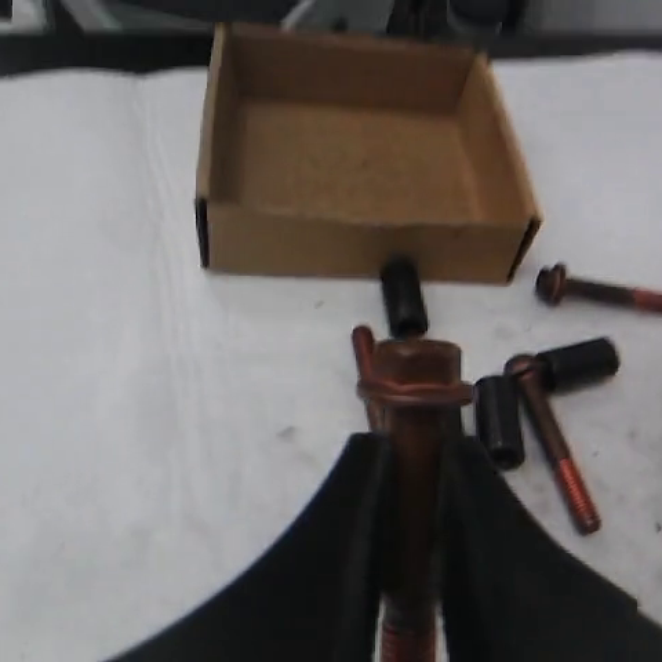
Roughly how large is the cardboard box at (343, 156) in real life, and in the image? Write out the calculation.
True size ≈ 15.6 cm
Edges: (200, 145), (524, 170)
Size in the image = √((524 - 200)² + (170 - 145)²) = 325 px
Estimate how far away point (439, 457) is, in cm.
11.1
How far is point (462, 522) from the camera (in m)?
0.091
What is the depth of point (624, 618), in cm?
6.6
